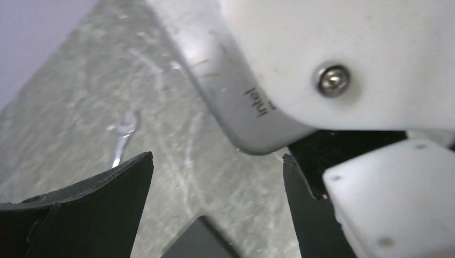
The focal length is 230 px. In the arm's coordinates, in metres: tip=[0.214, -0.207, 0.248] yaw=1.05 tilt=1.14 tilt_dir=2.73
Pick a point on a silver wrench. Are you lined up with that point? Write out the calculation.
Silver wrench: at (125, 128)
Going straight down, the gripper lands at: (257, 176)
Offset right in the image ≈ -0.252 m
Offset up in the image ≈ 0.090 m
Image right, in the arm's axes = (cos(yaw), sin(yaw)) = (cos(1.05), sin(1.05)) = (0.498, 0.867)
Image up, in the arm's axes = (-sin(yaw), cos(yaw)) = (-0.867, 0.498)
Move = offset right × image right + offset up × image up = -0.252 × (0.498, 0.867) + 0.090 × (-0.867, 0.498) = (-0.204, -0.174) m
Goal = tip + move = (0.214, -0.207) + (-0.204, -0.174) = (0.010, -0.381) m
Length of the move = √((-0.204)² + (-0.174)²) = 0.268 m
Lined up (within 0.02 m)? 0.268 ≥ 0.02, so no
